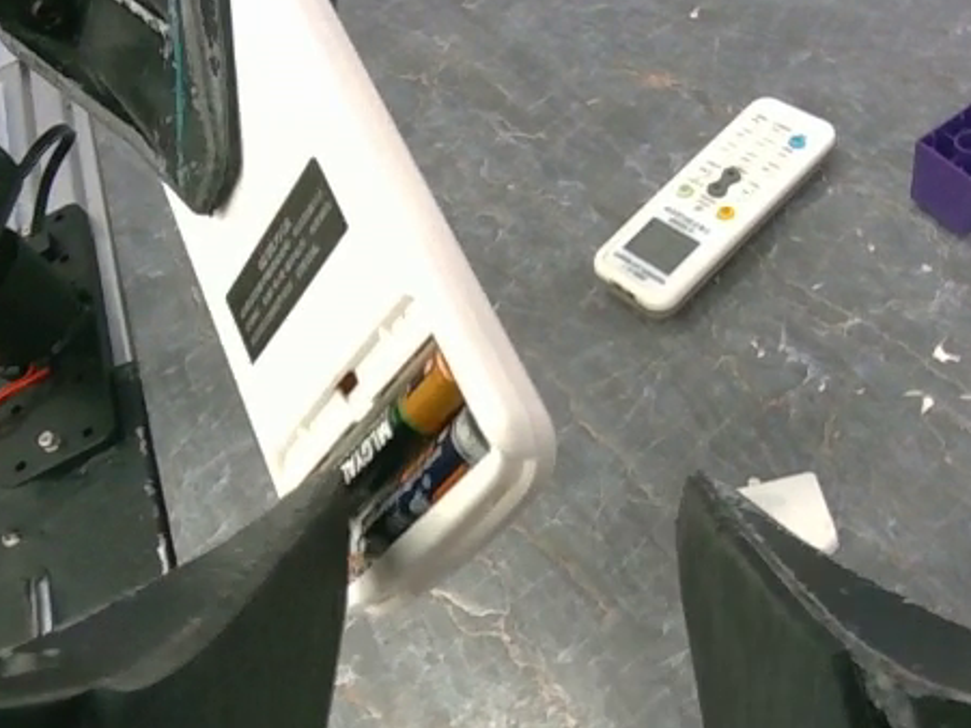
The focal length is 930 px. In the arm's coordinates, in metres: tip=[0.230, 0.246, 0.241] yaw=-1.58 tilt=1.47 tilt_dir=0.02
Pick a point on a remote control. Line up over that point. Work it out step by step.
Remote control: pixel (326, 229)
Going straight down, the gripper lands at: (512, 486)
Error right in the picture: about -0.025 m
Error up in the picture: about 0.039 m
Picture right, in the arm's axes = (cos(yaw), sin(yaw)) = (cos(-1.58), sin(-1.58)) = (-0.009, -1.000)
Picture up, in the arm's axes = (-sin(yaw), cos(yaw)) = (1.000, -0.009)
Move = error right * picture right + error up * picture up = -0.025 * (-0.009, -1.000) + 0.039 * (1.000, -0.009) = (0.039, 0.025) m
New position = tip + move = (0.230, 0.246) + (0.039, 0.025) = (0.269, 0.271) m
Length of the move = sqrt(0.039^2 + 0.025^2) = 0.046 m
Lined up before the move (within 0.02 m)? 0.046 >= 0.02, so no
